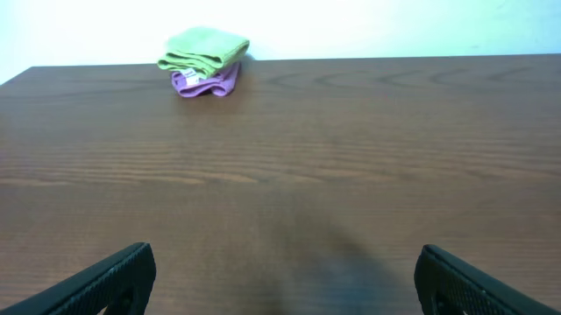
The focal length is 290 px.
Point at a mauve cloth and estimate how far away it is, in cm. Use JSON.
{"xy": [221, 83], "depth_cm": 46.4}
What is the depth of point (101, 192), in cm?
32.1
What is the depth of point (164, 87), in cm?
51.5
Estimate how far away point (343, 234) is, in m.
0.27
